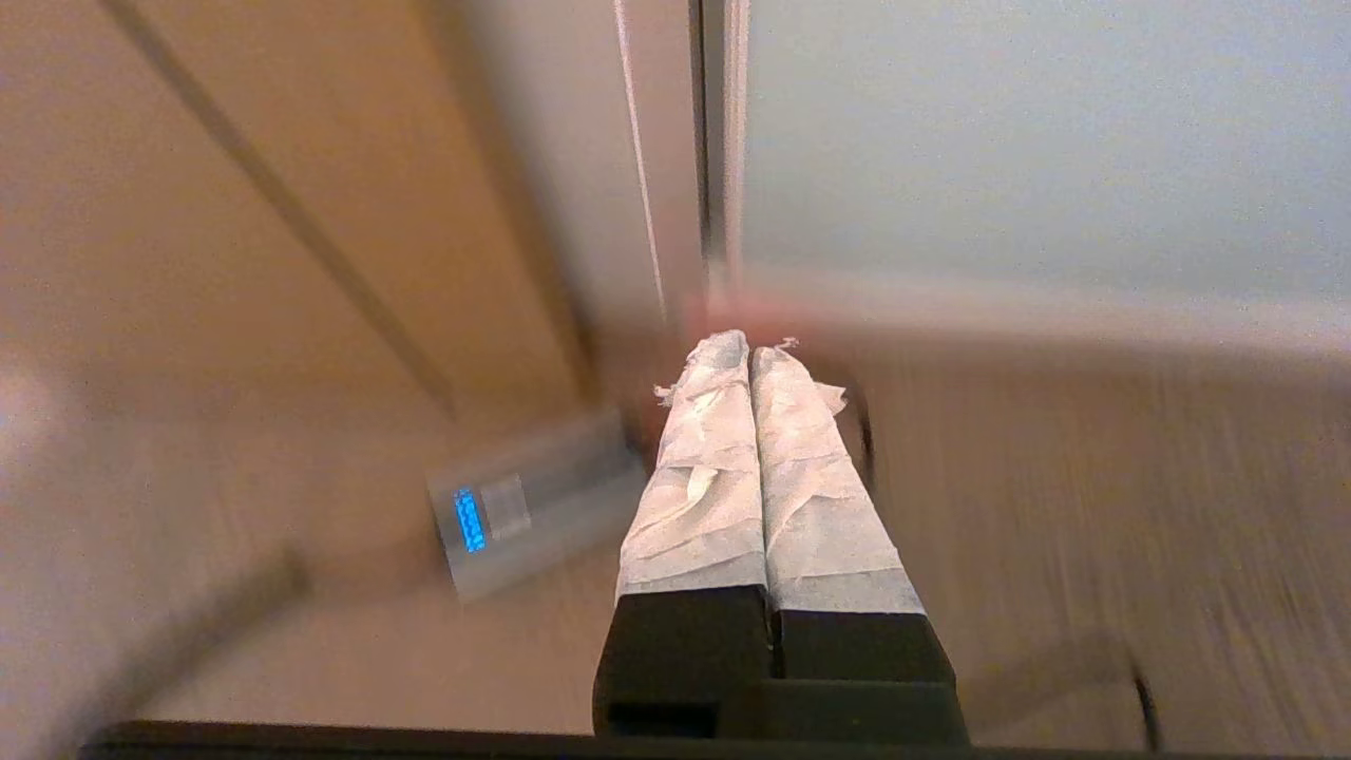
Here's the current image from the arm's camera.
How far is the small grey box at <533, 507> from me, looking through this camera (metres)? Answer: Estimated at 0.68 m.
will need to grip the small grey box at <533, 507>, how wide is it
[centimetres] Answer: It measures about 21 cm.
